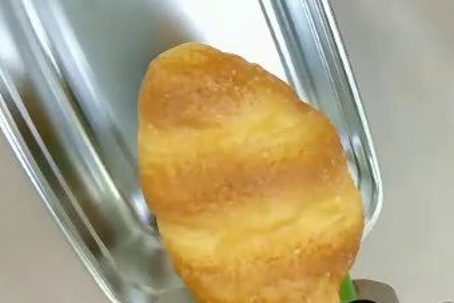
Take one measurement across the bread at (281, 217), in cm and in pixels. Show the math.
Real size ≈ 4.4 cm
Opposite edges: (173, 260), (356, 188)
Size in pixels = √((356 − 173)² + (260 − 188)²) = 197 px
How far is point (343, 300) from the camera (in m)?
0.109
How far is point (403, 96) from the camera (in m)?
0.248
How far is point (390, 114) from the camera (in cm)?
25.0
